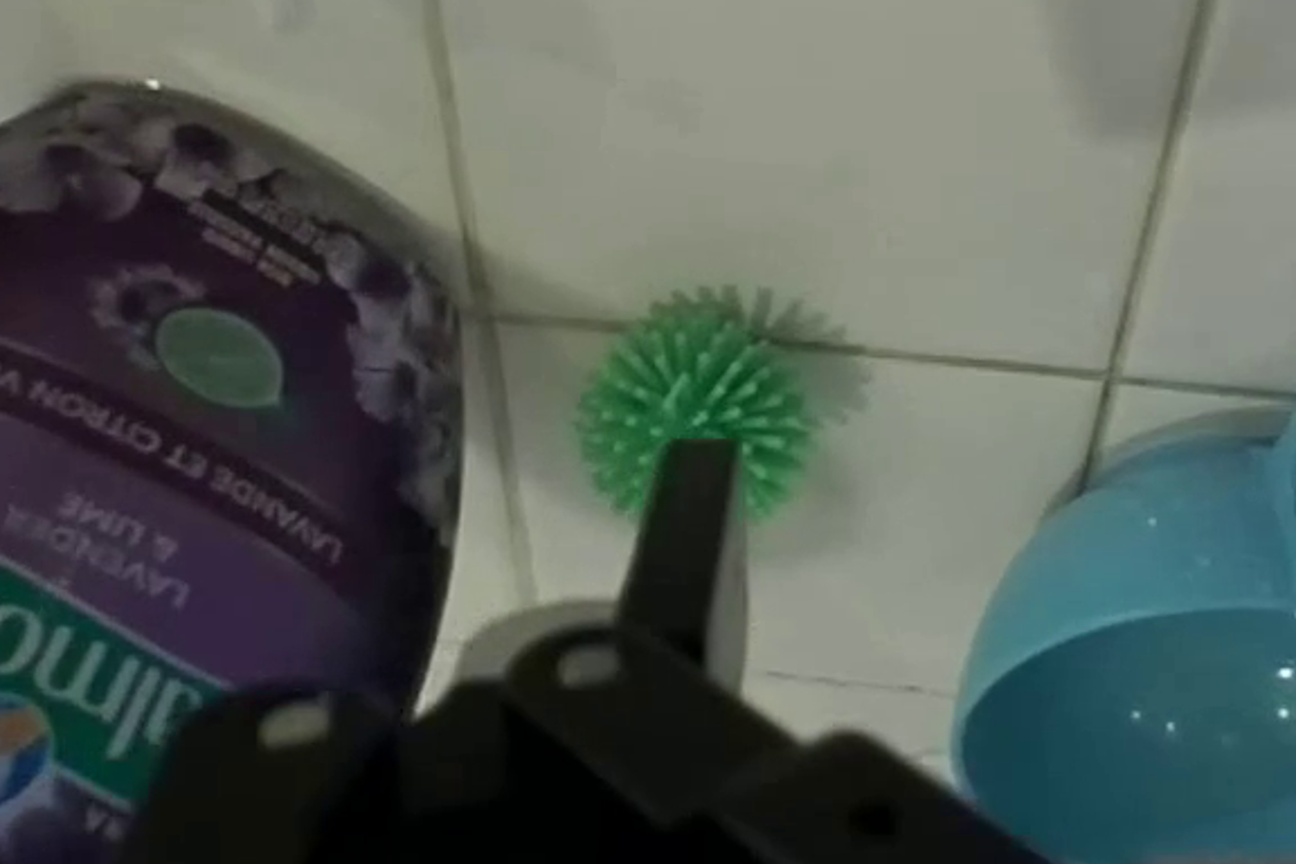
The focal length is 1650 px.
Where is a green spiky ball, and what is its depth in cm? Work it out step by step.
Location: (694, 381)
Opposite edges: (579, 405), (809, 409)
Apparent span = sqrt((809 - 579)^2 + (409 - 405)^2) = 230 px
Real span ≈ 3.7 cm
Depth = focal length * real span / apparent span = 1650 * 3.7 / 230 = 26.5 cm
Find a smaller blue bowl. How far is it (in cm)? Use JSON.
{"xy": [1243, 689], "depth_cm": 31.8}
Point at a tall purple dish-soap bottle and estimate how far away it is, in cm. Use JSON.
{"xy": [43, 498], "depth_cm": 20.9}
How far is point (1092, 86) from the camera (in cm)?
24.0
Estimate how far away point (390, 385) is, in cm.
25.5
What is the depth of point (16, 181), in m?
0.23
